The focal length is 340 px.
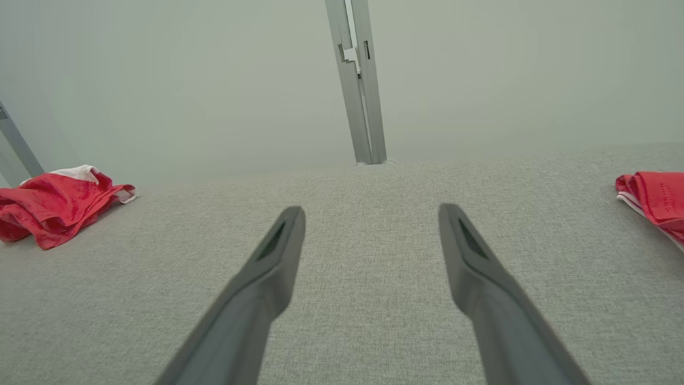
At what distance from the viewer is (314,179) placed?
1.503 feet

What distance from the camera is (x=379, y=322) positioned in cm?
23.4

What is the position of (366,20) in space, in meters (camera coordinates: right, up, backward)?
(0.049, 0.335, -0.644)

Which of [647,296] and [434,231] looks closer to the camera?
[647,296]

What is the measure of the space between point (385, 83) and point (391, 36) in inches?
3.63

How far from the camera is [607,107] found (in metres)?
0.621

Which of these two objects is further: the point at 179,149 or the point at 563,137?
the point at 179,149

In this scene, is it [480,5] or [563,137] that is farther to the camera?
[563,137]

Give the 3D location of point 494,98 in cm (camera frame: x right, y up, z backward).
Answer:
(31.2, 19.1, -66.2)

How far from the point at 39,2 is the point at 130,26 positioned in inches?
9.31

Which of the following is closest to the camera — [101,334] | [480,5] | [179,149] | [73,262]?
[101,334]

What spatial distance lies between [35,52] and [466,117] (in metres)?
1.052

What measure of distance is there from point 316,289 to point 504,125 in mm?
591

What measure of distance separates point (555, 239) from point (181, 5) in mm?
798

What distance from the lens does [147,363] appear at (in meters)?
0.245

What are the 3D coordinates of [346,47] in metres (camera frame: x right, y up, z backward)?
(0.012, 0.296, -0.679)

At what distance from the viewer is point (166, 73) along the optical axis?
0.790 m

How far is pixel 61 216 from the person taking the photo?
45.8 centimetres

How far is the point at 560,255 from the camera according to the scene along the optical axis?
0.832ft

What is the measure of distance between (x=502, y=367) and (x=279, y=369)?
19.1 cm

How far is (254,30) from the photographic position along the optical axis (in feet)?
2.290

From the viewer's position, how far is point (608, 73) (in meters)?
0.593

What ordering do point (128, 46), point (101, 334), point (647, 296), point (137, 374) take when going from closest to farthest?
point (647, 296) → point (137, 374) → point (101, 334) → point (128, 46)
